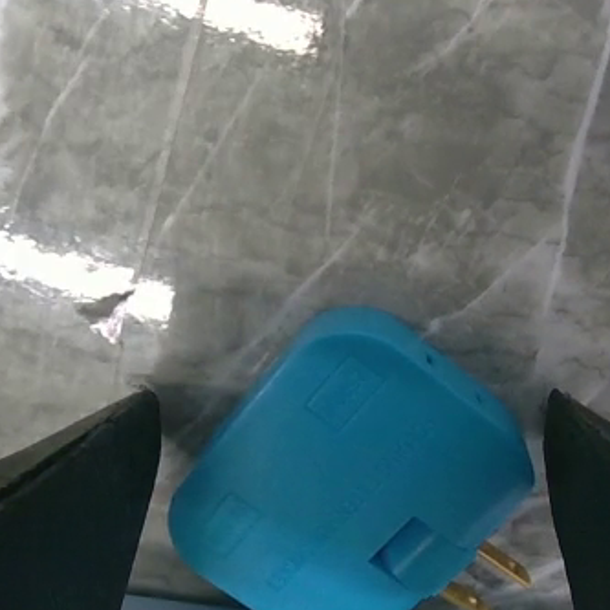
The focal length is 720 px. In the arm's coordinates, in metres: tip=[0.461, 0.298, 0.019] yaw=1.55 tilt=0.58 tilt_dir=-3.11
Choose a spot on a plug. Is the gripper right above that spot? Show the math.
Plug: at (361, 477)
Going straight down, the gripper lands at: (346, 411)
Offset right in the picture ~ 0.004 m
Offset up in the picture ~ -0.007 m
Picture right, in the arm's axes = (cos(yaw), sin(yaw)) = (cos(1.55), sin(1.55)) = (0.021, 1.000)
Picture up, in the arm's axes = (-sin(yaw), cos(yaw)) = (-1.000, 0.021)
Move = offset right * picture right + offset up * picture up = 0.004 * (0.021, 1.000) + (-0.007) * (-1.000, 0.021) = (0.007, 0.004) m
Goal = tip + move = (0.461, 0.298) + (0.007, 0.004) = (0.468, 0.302) m
Distance to move = sqrt(0.007**2 + 0.004**2) = 0.008 m
Lined up (within 0.02 m)? 0.008 < 0.02, so yes
